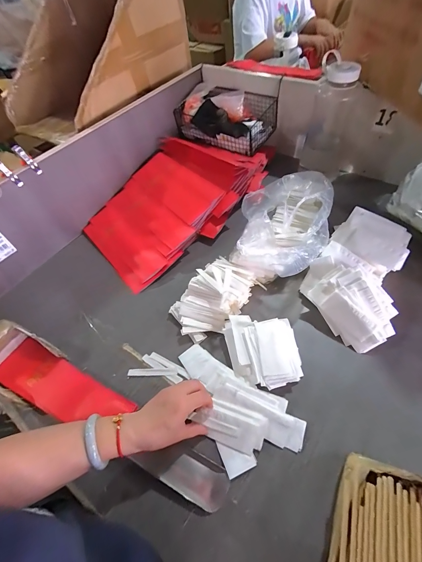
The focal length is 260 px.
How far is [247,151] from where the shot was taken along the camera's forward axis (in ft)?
2.447

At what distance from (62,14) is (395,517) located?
1380 mm

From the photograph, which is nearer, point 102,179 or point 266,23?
point 102,179

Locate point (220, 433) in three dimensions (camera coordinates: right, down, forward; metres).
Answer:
(0.016, 0.243, 0.409)

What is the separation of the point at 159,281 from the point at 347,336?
40.5 cm

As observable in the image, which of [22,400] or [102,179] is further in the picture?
[102,179]

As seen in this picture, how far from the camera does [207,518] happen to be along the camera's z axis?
0.356 m

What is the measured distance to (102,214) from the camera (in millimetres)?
737

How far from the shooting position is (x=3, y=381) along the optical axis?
1.564ft

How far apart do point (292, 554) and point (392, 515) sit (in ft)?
0.448

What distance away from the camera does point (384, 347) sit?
463 millimetres

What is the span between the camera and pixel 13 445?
0.307 meters

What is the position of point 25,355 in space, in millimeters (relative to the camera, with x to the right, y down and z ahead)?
(-356, 145, 512)

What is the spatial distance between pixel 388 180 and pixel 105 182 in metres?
0.790

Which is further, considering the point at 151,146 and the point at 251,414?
the point at 151,146

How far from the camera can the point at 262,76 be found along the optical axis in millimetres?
742

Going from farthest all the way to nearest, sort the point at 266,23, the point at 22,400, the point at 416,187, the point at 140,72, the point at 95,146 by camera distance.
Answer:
the point at 266,23 > the point at 140,72 > the point at 95,146 > the point at 416,187 > the point at 22,400

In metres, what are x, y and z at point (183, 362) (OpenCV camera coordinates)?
(-0.051, 0.154, 0.492)

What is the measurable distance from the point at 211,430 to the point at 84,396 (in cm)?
22.3

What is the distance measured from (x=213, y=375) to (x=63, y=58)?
3.523 feet

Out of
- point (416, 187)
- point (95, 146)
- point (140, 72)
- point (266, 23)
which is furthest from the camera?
point (266, 23)

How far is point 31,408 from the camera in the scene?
1.502 feet

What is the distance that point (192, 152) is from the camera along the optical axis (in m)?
0.710
